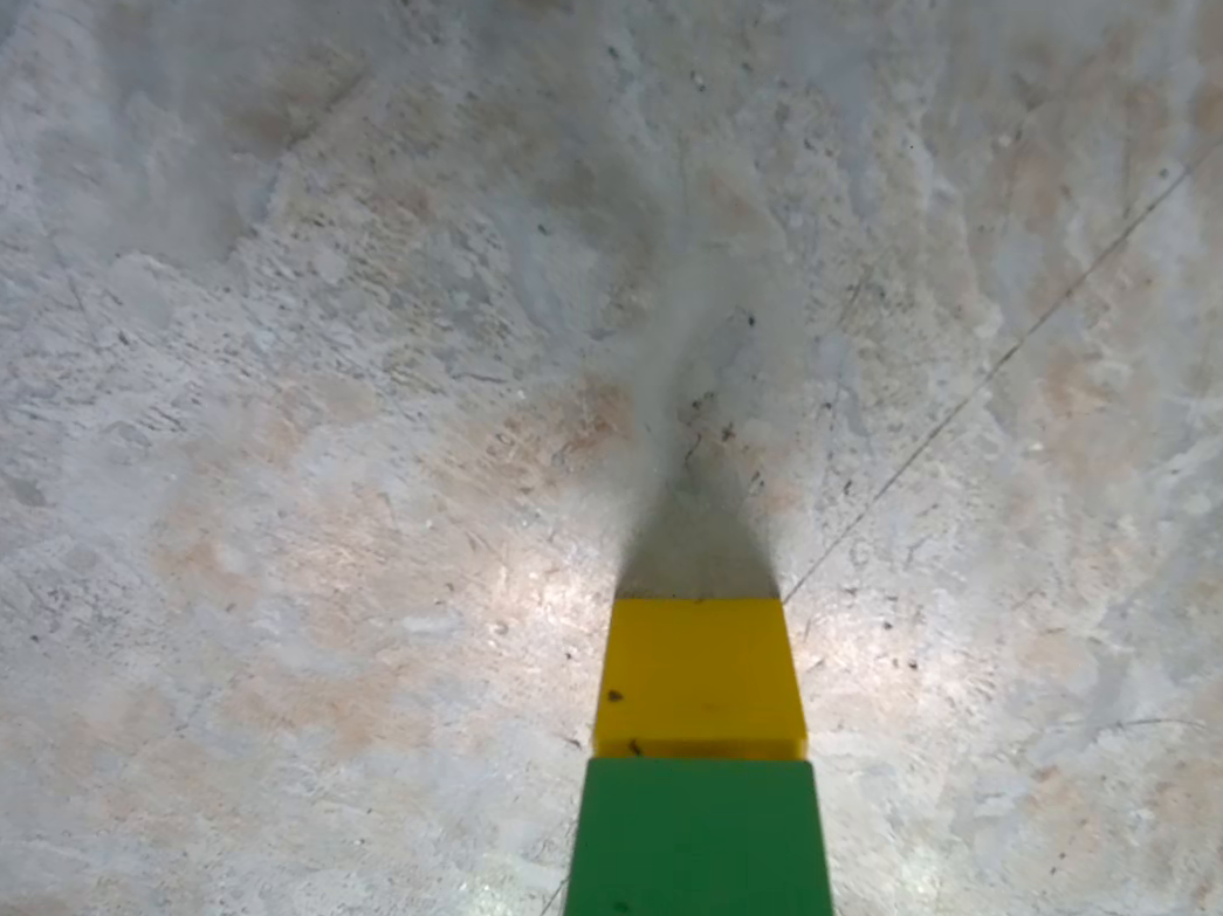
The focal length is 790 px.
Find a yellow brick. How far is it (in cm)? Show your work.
Pixel: (699, 672)
Edges: (602, 679), (796, 679)
Size in pixels = 796 - 602 = 194 px
True size ≈ 3.1 cm
Depth = focal length × true size / size in pixels = 790 × 3.1 / 194 = 12.6 cm
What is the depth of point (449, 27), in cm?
11.1
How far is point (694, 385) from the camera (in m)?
0.133
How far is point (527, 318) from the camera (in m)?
0.128
